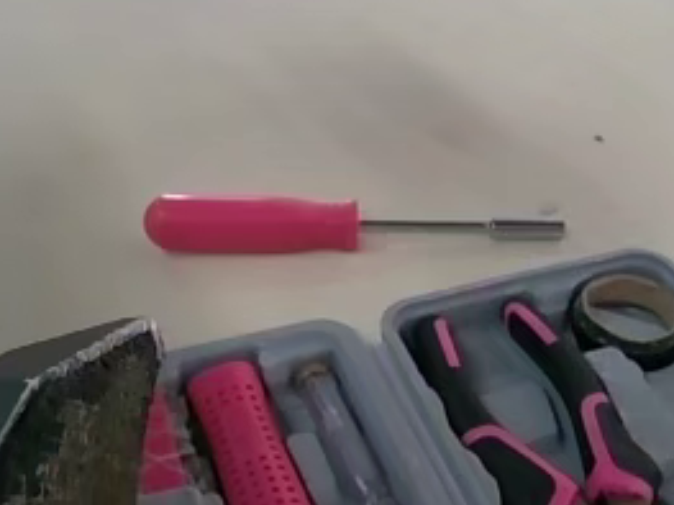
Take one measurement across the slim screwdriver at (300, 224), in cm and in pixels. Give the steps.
True span ~ 17.7 cm
Edges: (144, 224), (565, 224)
Apparent span = 565 - 144 = 421 px
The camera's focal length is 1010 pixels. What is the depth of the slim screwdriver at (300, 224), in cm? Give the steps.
Distance = focal length * true span / apparent span = 1010 * 17.7 / 421 = 42.5 cm
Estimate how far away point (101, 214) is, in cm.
44.1
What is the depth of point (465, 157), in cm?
49.2
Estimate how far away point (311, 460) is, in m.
0.309
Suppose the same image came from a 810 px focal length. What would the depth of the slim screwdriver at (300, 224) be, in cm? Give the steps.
Distance = focal length * true span / apparent span = 810 * 17.7 / 421 = 34.1 cm
